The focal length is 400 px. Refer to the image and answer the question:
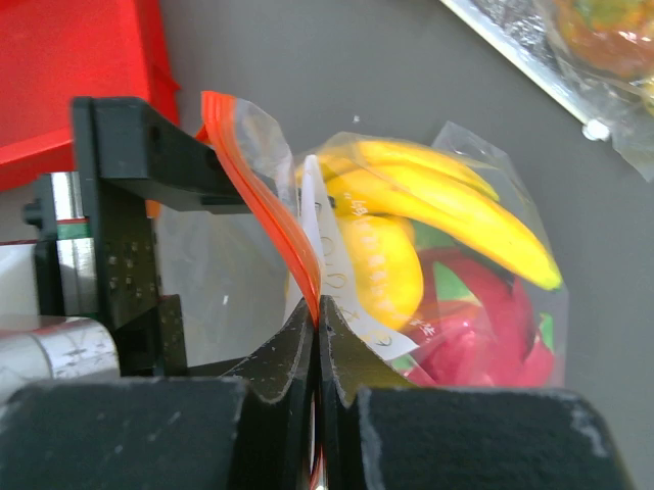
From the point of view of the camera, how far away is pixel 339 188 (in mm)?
218

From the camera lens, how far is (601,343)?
0.29 m

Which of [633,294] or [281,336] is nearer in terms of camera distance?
[281,336]

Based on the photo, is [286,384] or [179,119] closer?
[286,384]

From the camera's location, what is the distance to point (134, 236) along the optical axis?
0.12m

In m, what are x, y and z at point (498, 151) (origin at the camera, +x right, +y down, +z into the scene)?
(0.135, -0.076, 0.314)

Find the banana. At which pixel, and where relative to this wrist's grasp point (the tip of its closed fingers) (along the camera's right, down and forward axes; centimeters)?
(460,205), offset (7.5, -4.3, 6.4)

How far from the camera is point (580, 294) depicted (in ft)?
0.97

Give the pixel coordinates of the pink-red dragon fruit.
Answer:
[480, 337]

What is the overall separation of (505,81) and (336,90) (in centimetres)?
13.6

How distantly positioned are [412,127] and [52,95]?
0.34m

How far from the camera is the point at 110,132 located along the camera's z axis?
101mm

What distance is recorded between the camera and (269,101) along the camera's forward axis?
346mm

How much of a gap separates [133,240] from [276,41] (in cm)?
29.3

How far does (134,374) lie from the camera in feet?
0.46

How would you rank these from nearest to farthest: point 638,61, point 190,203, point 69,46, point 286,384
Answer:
point 286,384 → point 190,203 → point 638,61 → point 69,46

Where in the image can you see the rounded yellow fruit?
[383,265]

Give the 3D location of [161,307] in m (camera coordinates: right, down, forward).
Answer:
(-0.062, 0.022, 0.150)

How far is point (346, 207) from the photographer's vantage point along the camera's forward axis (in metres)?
0.22

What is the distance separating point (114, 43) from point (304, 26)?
7.08 inches
